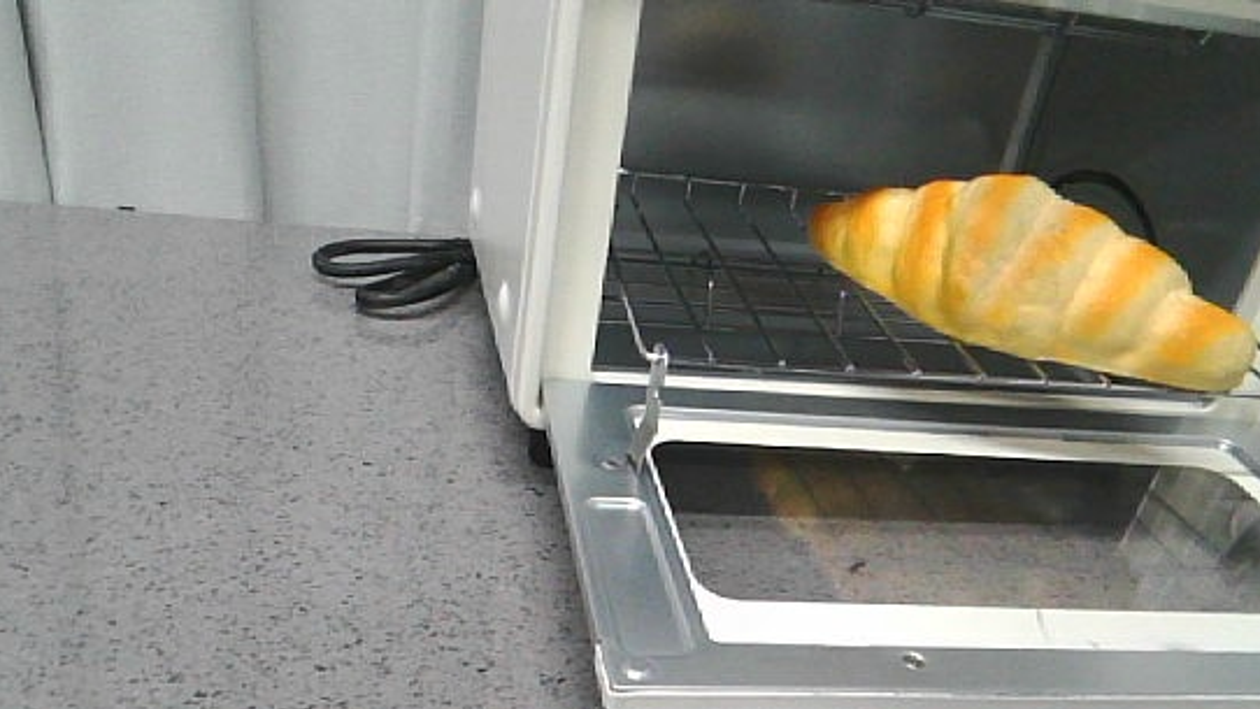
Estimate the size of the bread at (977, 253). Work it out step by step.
True span ≈ 15.1 cm
Endpoints: (813, 209), (1247, 326)
Apparent span = √((1247 − 813)² + (326 − 209)²) = 449 px
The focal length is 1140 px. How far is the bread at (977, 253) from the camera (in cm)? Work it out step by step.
Distance from the camera = focal length × true span ÷ apparent span = 1140 × 15.1 ÷ 449 = 38.3 cm
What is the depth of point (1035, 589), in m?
0.399
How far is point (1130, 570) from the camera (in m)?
0.416
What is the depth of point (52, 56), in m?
0.570
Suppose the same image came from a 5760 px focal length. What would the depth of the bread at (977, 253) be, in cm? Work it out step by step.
Distance from the camera = focal length × true span ÷ apparent span = 5760 × 15.1 ÷ 449 = 193.7 cm
